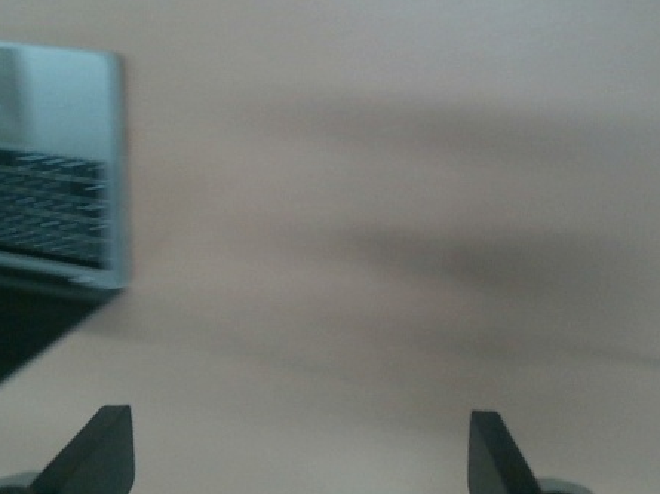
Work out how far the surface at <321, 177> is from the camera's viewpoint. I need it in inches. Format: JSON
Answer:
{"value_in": 18.1}
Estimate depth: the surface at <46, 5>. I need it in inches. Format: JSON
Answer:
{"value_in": 18.0}
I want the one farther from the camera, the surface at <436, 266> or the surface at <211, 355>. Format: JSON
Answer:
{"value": "surface at <211, 355>"}
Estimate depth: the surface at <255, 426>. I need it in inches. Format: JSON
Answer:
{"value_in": 22.2}
